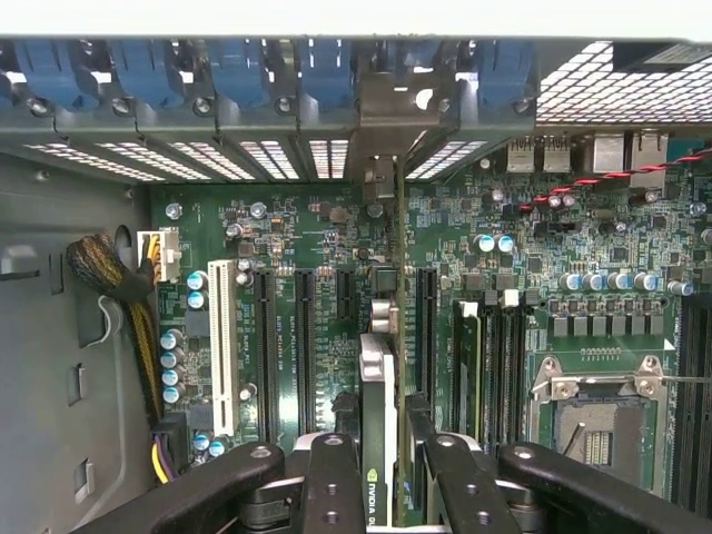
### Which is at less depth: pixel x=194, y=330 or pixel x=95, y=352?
Pixel x=95, y=352.

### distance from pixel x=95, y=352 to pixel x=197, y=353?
5.3 cm.

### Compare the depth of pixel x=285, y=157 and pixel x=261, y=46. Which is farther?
Pixel x=285, y=157.

